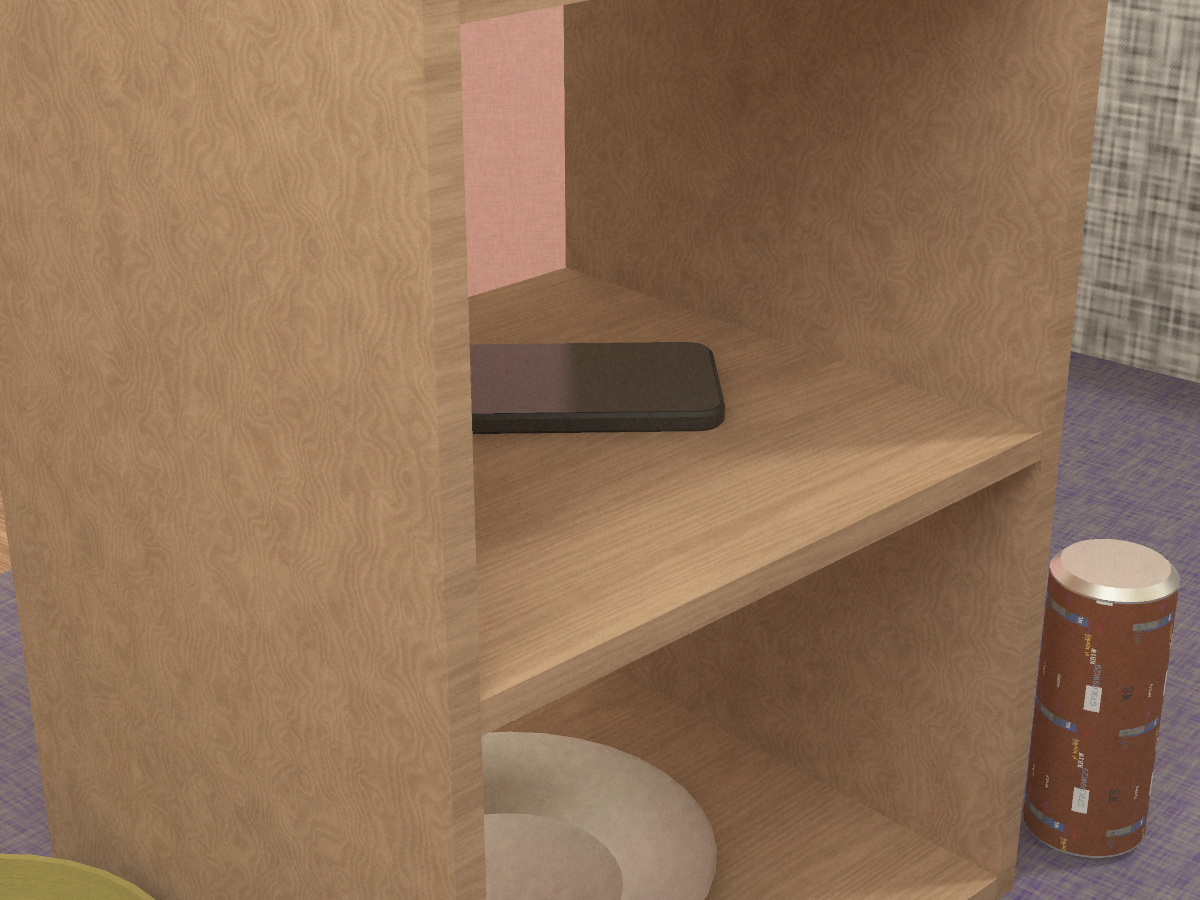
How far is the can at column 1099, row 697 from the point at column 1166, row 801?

Looks like 10.9 centimetres.

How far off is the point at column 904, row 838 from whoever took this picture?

Roughly 83.3 centimetres.

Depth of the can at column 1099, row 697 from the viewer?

Close to 80.1 centimetres.

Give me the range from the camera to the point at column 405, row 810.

57.4 centimetres or so.

